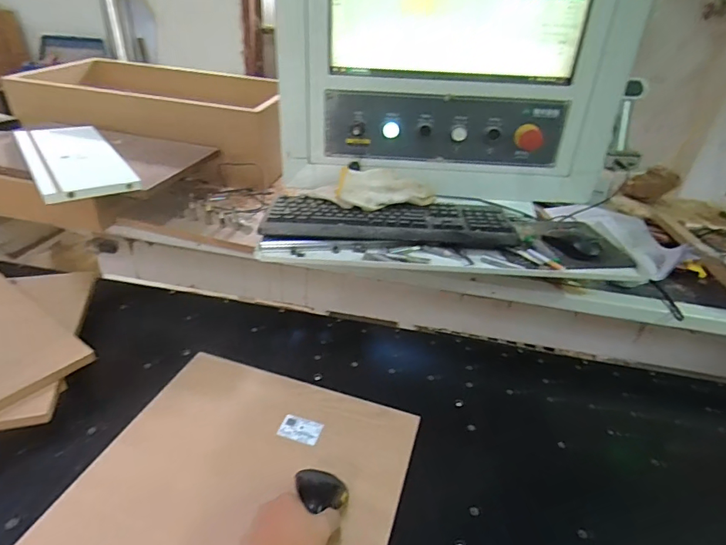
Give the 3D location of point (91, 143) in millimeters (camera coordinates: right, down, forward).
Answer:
(-579, -277, 951)

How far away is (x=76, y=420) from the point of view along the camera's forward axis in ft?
2.216

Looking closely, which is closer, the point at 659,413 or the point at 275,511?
the point at 275,511

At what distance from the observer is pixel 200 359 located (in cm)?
77.7

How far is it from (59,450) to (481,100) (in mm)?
887

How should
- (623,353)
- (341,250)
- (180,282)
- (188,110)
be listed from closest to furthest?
(341,250) < (188,110) < (623,353) < (180,282)

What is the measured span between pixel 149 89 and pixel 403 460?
1320 mm

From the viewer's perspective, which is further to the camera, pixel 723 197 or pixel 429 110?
pixel 723 197

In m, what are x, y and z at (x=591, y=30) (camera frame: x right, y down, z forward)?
(0.395, -0.419, 0.771)

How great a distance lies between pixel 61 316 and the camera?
2.535 ft

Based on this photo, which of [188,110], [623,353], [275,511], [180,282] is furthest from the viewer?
[180,282]

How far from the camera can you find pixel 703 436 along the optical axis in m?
0.731

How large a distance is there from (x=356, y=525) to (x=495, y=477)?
240 millimetres

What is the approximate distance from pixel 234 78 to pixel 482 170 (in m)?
0.882

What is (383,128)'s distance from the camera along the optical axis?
85.4 cm

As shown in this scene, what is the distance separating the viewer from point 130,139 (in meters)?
1.052

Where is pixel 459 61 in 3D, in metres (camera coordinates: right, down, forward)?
(0.180, -0.391, 0.828)

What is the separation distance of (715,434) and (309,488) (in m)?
0.678

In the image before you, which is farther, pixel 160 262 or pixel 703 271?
pixel 160 262

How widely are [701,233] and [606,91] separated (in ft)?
1.742

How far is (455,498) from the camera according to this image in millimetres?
683

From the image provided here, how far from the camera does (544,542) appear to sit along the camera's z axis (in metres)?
0.608

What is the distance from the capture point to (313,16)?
2.528 feet
